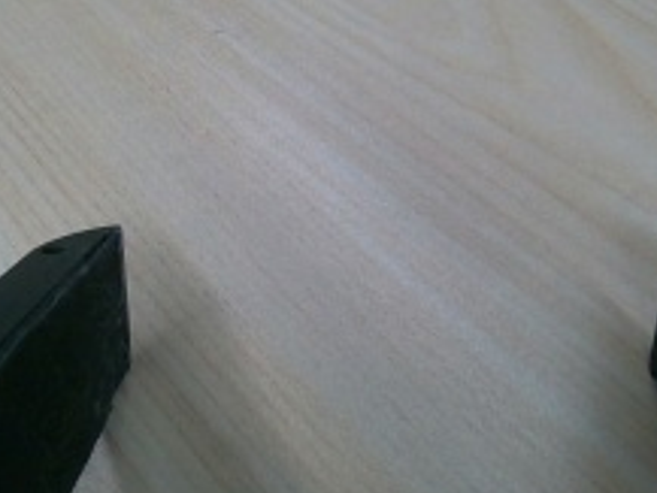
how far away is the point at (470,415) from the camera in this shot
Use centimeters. About 10.0 centimeters.
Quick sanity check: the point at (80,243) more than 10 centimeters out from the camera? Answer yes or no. No.
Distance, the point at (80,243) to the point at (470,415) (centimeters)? About 6.1 centimeters.
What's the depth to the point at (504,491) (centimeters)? About 9.6 centimeters.
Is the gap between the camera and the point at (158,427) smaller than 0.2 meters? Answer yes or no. Yes.
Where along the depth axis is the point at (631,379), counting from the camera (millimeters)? About 102 millimeters.
